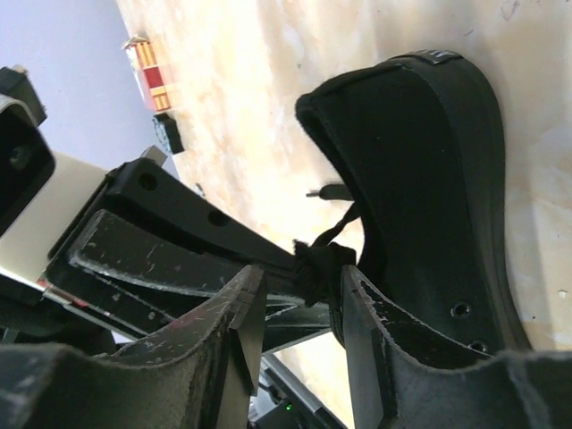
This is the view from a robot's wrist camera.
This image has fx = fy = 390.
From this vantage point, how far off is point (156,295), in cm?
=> 16.8 cm
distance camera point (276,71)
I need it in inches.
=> 11.2 in
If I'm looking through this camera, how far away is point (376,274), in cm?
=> 16.1 cm
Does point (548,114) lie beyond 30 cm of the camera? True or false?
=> False
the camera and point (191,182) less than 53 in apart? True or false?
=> True
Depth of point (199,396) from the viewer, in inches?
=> 2.6 in
